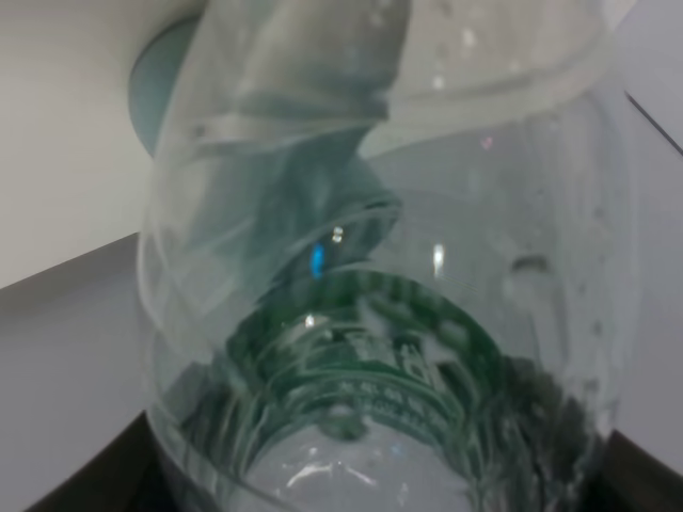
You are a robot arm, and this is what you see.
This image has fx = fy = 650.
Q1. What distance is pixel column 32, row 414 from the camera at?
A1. Estimated at 323 mm.

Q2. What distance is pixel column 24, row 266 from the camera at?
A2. Estimated at 313 mm.

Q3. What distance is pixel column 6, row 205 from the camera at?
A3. Estimated at 263 mm.

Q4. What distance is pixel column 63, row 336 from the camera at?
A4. Estimated at 346 mm.

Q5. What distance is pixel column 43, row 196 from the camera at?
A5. Estimated at 272 mm.

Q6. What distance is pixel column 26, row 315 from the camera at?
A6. Estimated at 337 mm.

